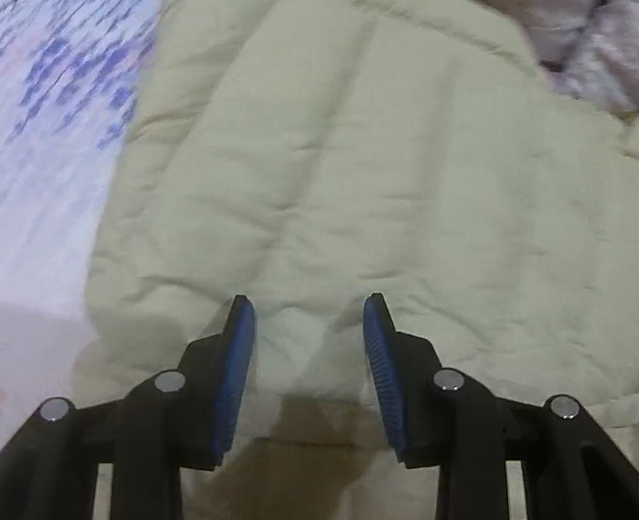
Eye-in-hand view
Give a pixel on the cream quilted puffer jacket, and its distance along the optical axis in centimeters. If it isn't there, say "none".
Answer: (x=376, y=176), 16.3 cm
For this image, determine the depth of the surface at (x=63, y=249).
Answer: ~14.8 cm
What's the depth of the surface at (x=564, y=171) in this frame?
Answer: ~20.0 cm
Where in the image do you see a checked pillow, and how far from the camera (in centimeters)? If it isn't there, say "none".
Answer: none
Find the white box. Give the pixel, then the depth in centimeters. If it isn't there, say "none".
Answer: none
